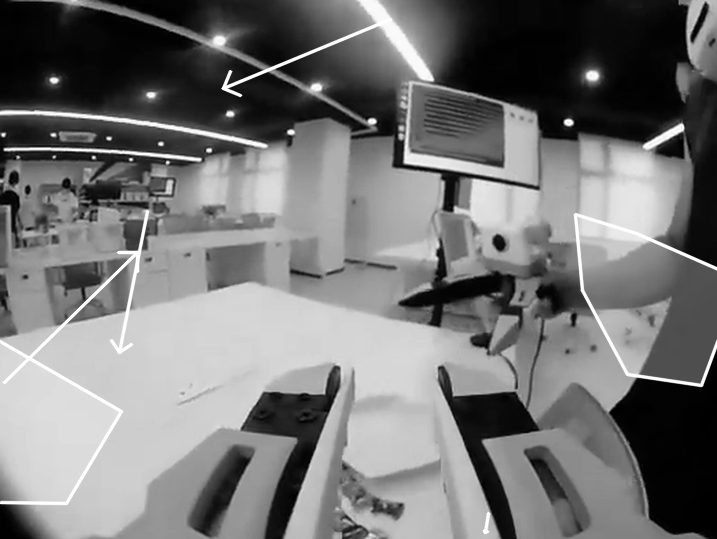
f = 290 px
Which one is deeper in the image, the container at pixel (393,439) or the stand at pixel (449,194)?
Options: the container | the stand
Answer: the stand
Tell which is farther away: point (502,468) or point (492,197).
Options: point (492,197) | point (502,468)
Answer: point (492,197)
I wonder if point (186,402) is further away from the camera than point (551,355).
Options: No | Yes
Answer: No
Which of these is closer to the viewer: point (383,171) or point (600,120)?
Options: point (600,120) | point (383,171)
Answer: point (600,120)
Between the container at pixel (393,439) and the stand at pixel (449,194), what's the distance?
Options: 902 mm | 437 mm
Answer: 902 mm
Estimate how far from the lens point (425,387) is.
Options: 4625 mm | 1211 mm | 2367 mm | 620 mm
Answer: 620 mm
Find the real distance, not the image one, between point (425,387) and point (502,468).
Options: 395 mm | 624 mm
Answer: 624 mm
